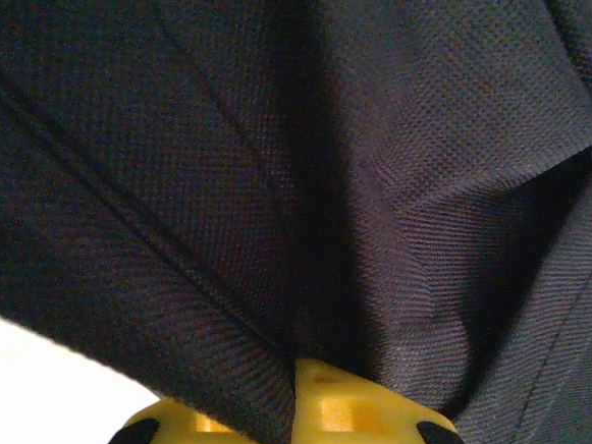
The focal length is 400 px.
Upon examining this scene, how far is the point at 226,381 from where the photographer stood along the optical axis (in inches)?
2.38

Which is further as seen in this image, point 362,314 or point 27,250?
point 362,314

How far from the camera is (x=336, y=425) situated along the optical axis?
7.1 centimetres

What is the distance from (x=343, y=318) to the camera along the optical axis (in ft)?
0.29

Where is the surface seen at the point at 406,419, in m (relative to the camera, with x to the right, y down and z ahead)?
(0.018, 0.032, 0.064)

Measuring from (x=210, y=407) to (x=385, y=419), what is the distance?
0.094 feet

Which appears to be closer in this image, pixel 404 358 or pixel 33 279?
pixel 33 279

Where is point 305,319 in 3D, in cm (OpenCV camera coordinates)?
(0.2, 2.2, 9.0)

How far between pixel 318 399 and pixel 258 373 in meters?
0.01

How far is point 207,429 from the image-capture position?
62mm

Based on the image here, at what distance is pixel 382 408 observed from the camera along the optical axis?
6.8 centimetres

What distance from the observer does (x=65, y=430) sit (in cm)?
15.0

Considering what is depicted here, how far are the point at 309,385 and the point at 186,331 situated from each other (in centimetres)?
2.9

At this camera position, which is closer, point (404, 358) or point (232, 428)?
point (232, 428)

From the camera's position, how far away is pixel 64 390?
5.81 inches

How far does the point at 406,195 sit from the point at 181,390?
0.07m

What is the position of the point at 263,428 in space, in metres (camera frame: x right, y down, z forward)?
(-0.005, 0.031, 0.060)

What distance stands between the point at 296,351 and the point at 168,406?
0.098ft

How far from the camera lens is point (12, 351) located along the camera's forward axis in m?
0.14

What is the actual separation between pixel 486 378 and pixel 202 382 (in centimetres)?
7.9

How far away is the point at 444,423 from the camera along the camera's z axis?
2.50 inches
